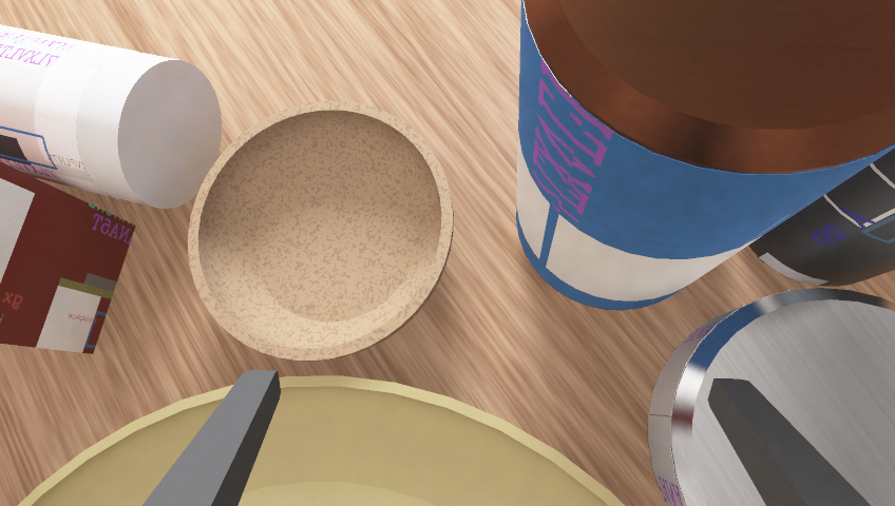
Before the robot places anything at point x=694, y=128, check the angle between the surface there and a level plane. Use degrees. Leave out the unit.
45
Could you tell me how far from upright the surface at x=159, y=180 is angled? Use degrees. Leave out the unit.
0
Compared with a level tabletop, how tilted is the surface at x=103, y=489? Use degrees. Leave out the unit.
25
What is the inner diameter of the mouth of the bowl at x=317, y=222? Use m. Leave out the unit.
0.082
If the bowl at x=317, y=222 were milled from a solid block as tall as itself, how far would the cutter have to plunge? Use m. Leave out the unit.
0.019
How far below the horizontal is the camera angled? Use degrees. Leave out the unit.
74
